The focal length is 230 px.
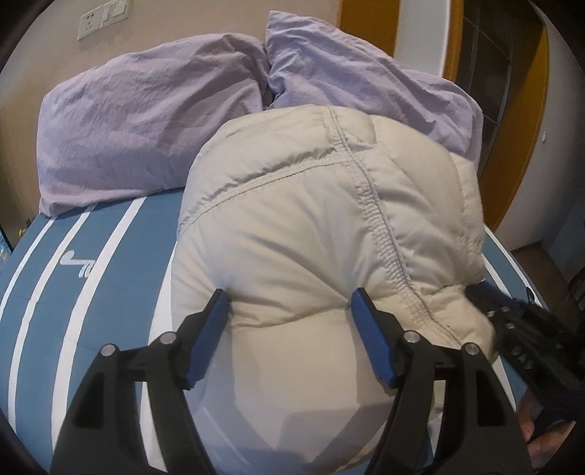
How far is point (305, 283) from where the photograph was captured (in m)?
0.119

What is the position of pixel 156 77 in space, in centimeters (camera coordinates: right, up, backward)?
(-24.1, 29.0, -26.8)

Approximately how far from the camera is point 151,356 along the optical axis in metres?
0.061

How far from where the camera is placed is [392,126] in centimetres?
14.7

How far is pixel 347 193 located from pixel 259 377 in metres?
0.109

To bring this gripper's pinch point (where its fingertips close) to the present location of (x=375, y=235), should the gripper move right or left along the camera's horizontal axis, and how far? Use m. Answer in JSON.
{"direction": "right", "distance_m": 0.048}

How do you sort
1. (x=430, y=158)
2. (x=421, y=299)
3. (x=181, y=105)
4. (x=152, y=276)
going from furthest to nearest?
(x=181, y=105) > (x=152, y=276) > (x=430, y=158) > (x=421, y=299)

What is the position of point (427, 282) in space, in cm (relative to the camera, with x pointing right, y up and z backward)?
(8.6, -2.7, -12.3)

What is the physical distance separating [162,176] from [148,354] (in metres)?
0.386

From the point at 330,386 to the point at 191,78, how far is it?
45.8 centimetres

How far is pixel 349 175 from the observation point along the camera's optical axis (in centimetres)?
12.4

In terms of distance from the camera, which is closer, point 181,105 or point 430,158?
point 430,158

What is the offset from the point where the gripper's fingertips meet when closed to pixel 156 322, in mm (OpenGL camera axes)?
(-143, -54, -66)

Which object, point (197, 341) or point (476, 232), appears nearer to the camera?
point (197, 341)

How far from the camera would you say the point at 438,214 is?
0.428 feet

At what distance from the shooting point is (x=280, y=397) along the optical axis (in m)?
0.088

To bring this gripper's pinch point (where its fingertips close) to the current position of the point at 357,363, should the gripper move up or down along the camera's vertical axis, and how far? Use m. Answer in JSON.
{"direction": "down", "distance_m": 0.027}

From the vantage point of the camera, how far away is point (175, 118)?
1.026 ft

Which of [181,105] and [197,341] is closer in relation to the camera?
[197,341]

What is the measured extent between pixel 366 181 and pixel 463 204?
0.323 ft

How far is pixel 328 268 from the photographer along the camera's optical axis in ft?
0.404

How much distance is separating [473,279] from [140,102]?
0.533 meters

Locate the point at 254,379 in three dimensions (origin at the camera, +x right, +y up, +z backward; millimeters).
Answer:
(-19, -70, -96)

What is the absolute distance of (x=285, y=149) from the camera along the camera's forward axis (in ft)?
0.425

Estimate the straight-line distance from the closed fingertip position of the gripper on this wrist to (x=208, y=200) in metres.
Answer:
0.080

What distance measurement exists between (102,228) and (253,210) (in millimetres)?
354

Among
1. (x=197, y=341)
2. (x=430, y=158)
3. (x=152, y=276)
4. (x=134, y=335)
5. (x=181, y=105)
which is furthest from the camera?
(x=181, y=105)
